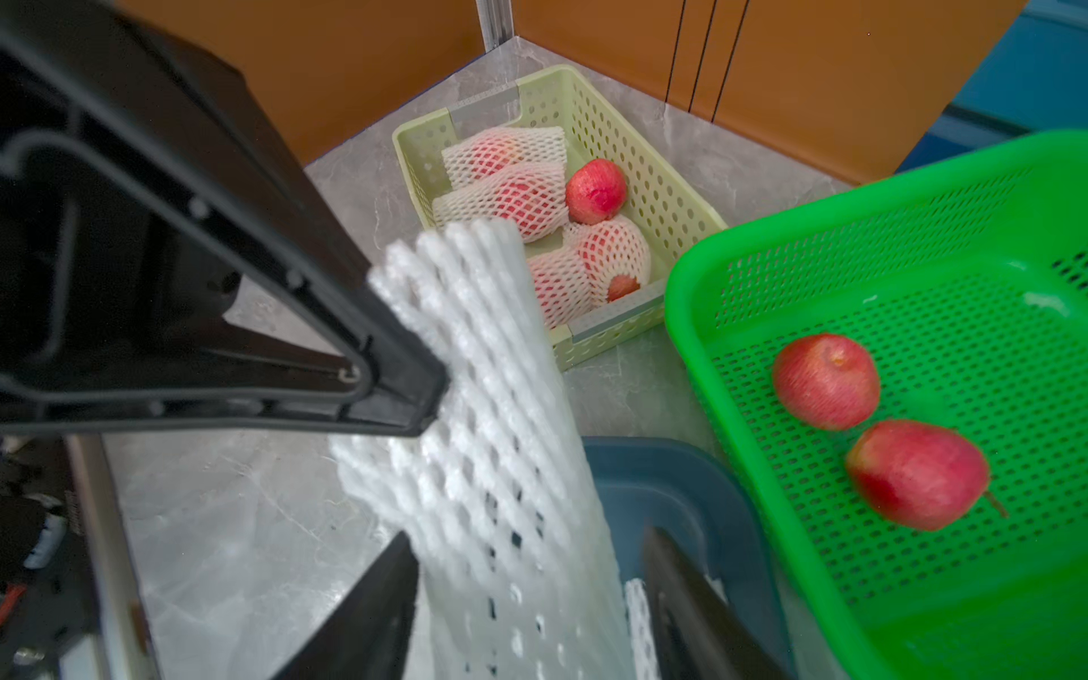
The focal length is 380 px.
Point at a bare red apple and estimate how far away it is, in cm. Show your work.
Pixel: (825, 376)
Opposite edges: (826, 334), (826, 429)
Apparent size = 429 - 334 = 95 px
Real size ~ 6.2 cm
Depth = focal length * real size / apparent size = 380 * 6.2 / 95 = 24.8 cm
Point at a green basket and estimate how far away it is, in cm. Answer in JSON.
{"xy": [938, 263], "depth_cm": 33.8}
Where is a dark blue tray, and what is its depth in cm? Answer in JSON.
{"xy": [663, 485], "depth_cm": 28.2}
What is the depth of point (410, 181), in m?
0.363
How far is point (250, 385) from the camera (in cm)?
7.9
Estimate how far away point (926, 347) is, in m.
0.309
